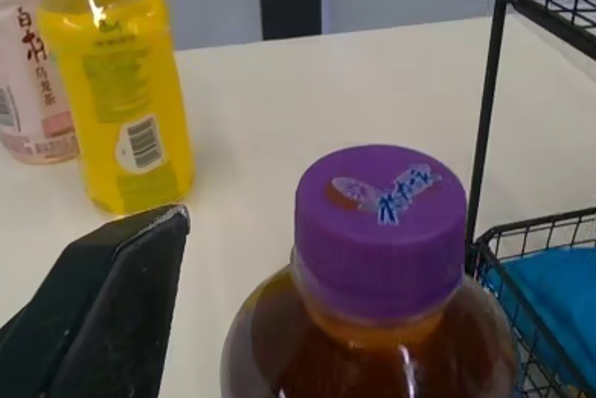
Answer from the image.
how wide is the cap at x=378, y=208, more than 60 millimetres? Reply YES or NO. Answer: NO
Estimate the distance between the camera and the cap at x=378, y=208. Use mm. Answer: Estimated at 93 millimetres.
